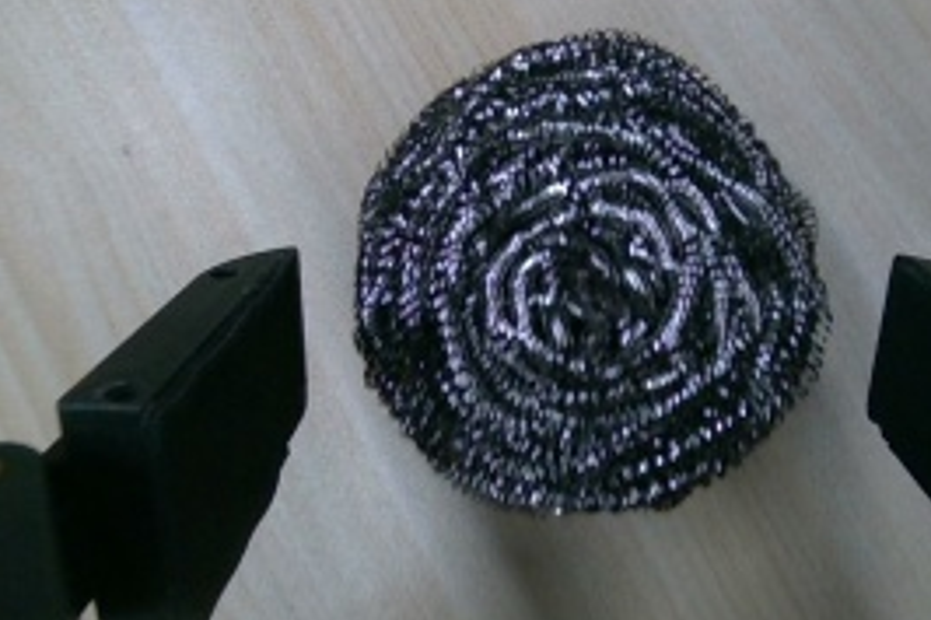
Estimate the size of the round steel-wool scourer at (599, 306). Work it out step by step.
Actual size ~ 5.6 cm
Opposite edges: (436, 98), (726, 467)
Apparent size = sqrt((726 - 436)**2 + (467 - 98)**2) = 469 px
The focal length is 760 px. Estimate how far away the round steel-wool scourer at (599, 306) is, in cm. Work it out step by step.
Distance from the camera = focal length * actual size / apparent size = 760 * 5.6 / 469 = 9.1 cm
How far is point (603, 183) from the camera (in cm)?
8.5
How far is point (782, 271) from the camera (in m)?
0.085
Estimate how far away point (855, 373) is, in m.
0.120
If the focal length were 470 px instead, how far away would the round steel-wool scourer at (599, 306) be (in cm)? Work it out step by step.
Distance from the camera = focal length * actual size / apparent size = 470 * 5.6 / 469 = 5.6 cm
